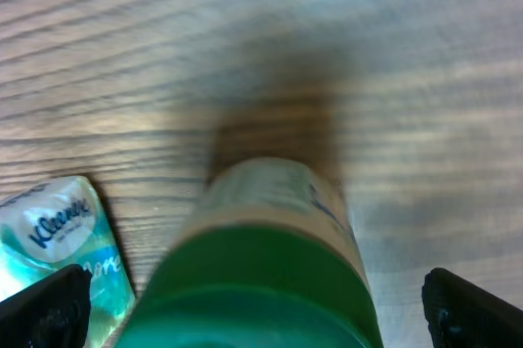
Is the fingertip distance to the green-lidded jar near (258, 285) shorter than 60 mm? yes
